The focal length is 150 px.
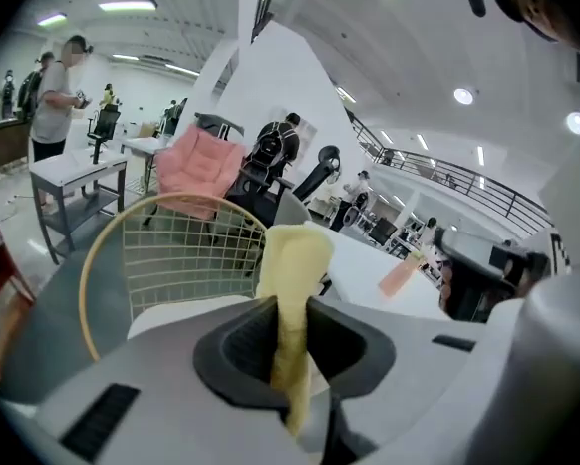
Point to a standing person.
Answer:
(58, 81)

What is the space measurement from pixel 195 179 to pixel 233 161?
0.402 m

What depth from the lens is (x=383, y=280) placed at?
0.395m

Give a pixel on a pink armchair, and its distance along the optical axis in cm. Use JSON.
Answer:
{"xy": [196, 167], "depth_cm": 122.0}

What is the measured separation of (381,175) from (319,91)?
4.547 meters

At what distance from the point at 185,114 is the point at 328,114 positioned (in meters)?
2.941

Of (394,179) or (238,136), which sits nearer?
(238,136)

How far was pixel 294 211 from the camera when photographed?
2.169 feet

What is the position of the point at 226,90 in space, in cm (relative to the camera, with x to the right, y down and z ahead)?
(-122.9, -271.2, 204.8)

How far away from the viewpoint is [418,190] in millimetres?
3983

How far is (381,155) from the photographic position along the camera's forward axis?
582.4 centimetres

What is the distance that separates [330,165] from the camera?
0.921 metres

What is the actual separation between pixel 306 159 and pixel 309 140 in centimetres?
43.8

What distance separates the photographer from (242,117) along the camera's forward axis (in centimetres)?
240.9

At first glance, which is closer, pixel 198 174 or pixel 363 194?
pixel 198 174

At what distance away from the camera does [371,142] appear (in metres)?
5.552

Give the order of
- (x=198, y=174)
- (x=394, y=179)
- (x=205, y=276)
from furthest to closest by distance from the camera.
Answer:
(x=394, y=179)
(x=198, y=174)
(x=205, y=276)

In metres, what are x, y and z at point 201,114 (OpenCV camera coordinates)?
(-1.085, -1.429, 1.362)

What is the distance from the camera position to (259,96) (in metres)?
2.269
